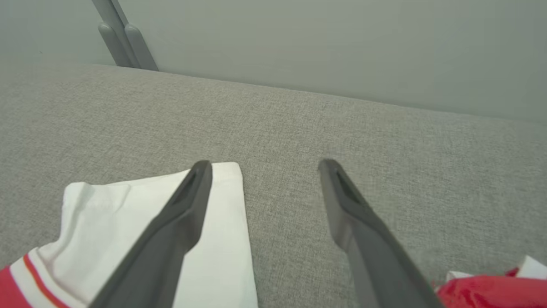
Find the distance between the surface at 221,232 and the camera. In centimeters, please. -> The surface at 221,232 sits about 16.2 centimeters away.
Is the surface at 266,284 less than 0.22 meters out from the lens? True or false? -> true
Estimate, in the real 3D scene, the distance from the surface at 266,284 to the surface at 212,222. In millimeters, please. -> Best guess: 48 millimeters.
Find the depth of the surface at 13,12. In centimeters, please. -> Estimated at 57.9 centimeters.
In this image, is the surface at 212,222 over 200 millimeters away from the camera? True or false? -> false
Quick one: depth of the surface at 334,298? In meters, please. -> It's about 0.139 meters away.
